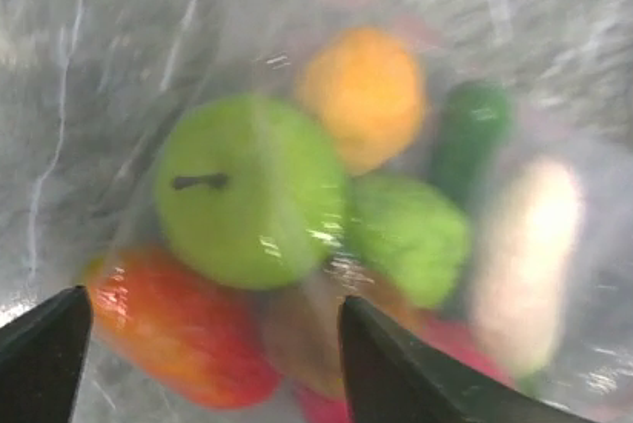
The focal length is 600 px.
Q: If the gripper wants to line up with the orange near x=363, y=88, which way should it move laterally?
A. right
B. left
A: A
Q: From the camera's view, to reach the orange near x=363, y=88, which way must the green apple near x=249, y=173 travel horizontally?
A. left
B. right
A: B
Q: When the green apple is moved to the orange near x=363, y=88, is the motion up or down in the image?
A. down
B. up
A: B
